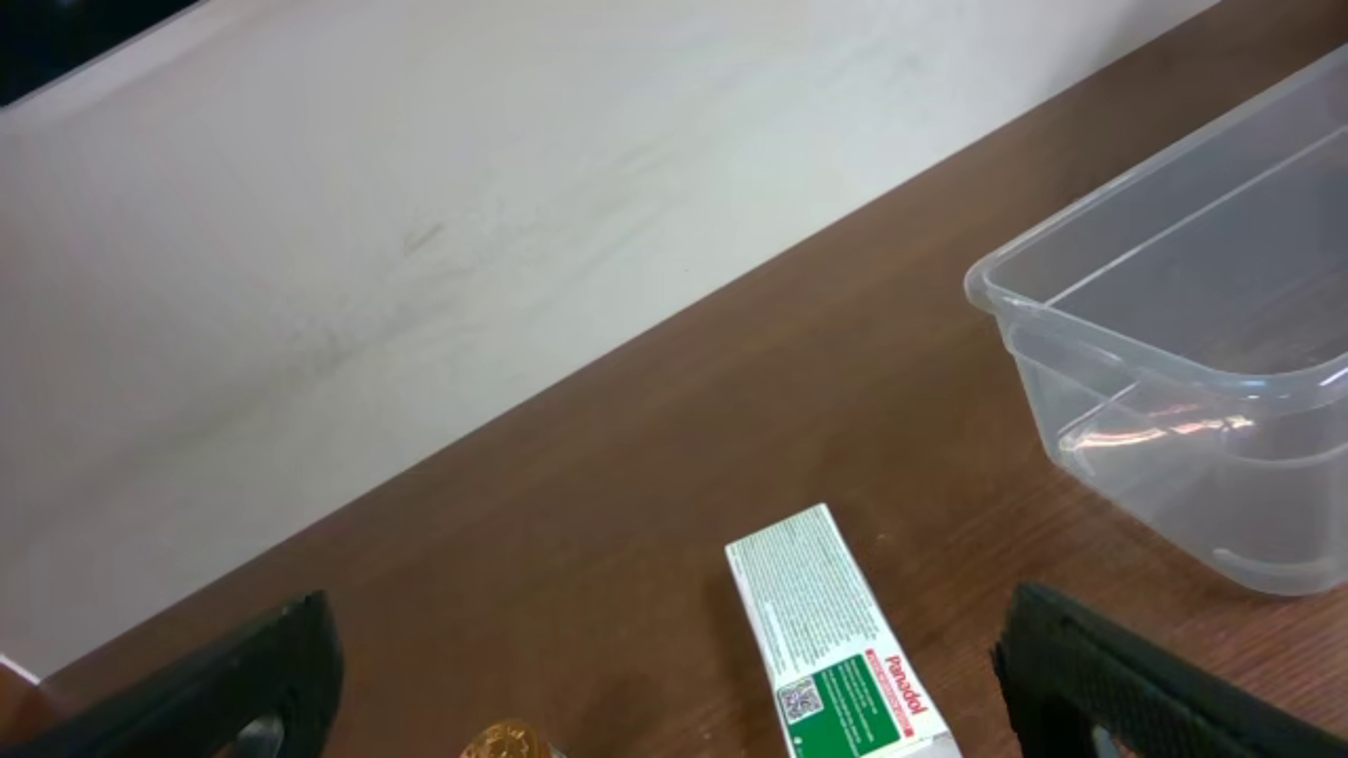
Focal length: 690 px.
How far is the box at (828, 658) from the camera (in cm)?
25.3
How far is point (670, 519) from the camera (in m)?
0.402
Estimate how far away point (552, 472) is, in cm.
51.0
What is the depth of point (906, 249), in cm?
53.6
